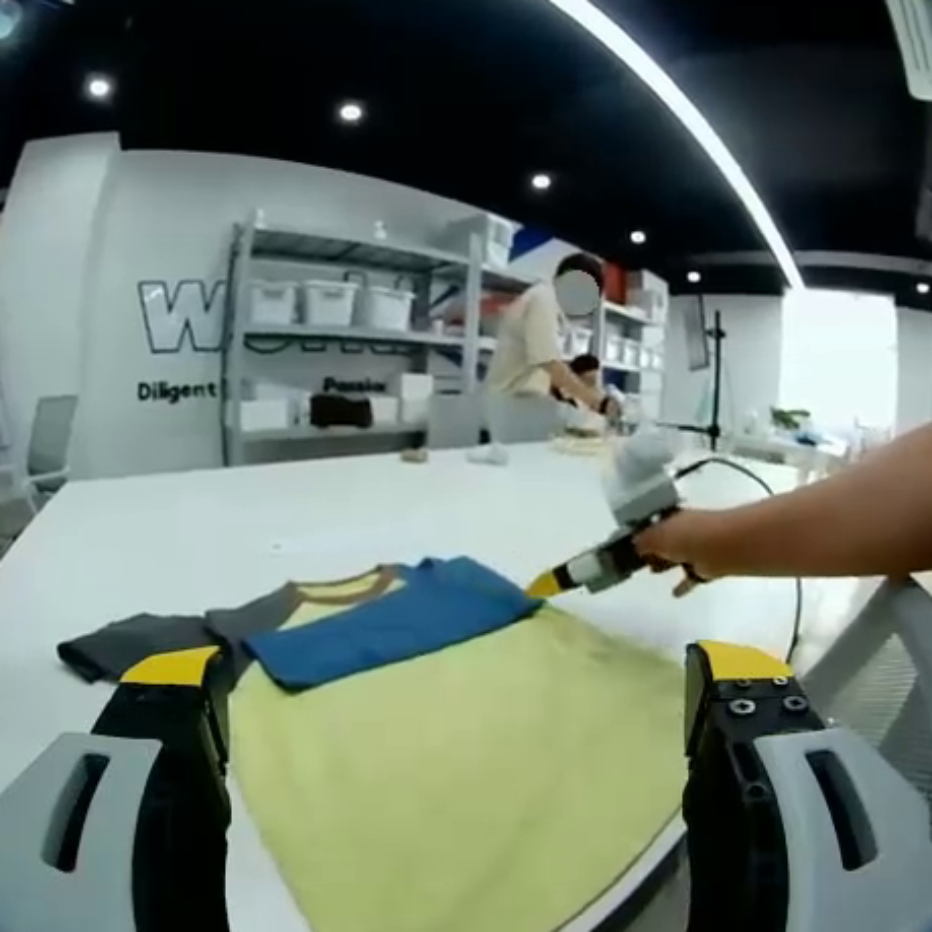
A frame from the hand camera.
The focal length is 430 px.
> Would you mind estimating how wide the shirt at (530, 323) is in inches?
10.5
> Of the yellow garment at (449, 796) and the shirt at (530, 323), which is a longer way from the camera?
shirt
